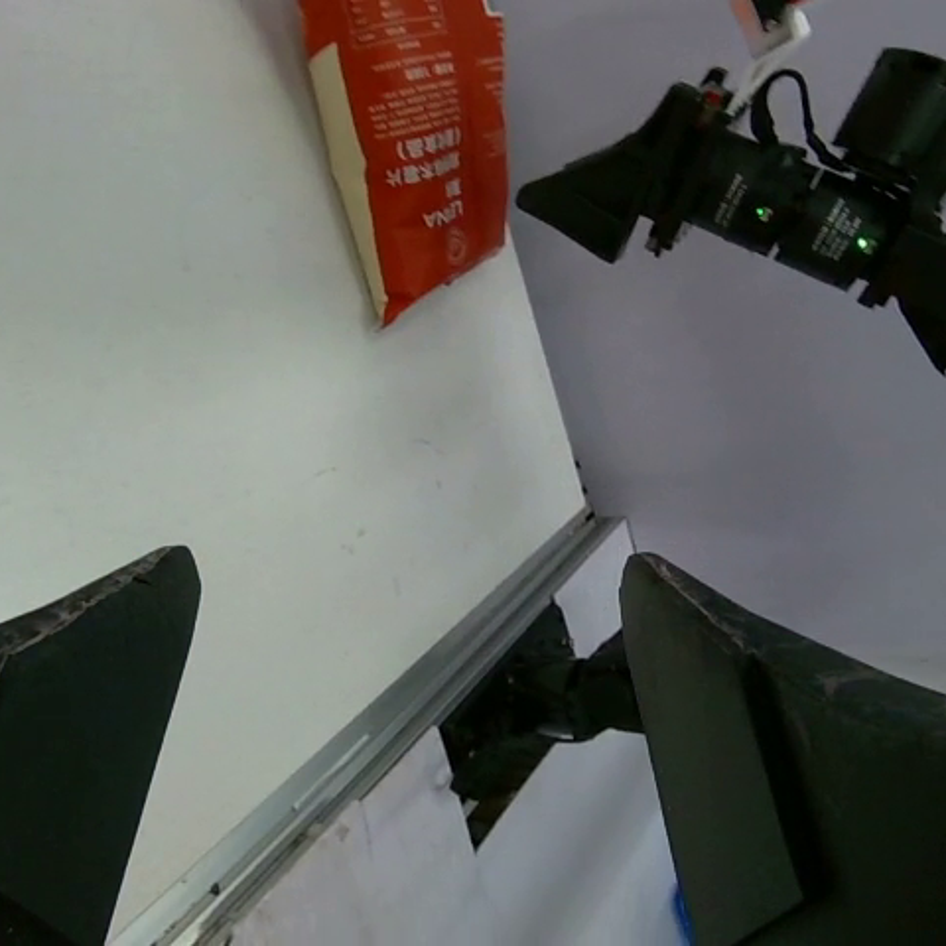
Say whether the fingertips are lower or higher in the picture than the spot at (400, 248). lower
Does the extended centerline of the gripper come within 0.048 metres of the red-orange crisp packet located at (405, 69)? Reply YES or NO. NO
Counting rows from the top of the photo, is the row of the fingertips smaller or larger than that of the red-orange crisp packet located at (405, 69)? larger
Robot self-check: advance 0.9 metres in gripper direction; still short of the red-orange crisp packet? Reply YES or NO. NO
